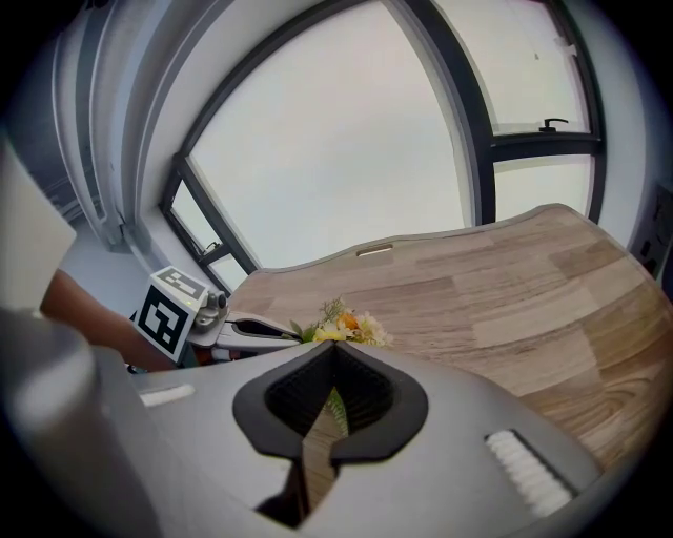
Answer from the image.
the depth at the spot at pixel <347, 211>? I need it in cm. 86.1 cm
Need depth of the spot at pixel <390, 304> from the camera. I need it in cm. 30.1 cm
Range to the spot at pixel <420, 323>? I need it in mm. 240 mm
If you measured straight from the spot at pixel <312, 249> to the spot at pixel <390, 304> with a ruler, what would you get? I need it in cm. 86.8 cm
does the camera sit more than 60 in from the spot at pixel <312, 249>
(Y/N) N
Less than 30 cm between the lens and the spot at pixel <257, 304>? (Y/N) N
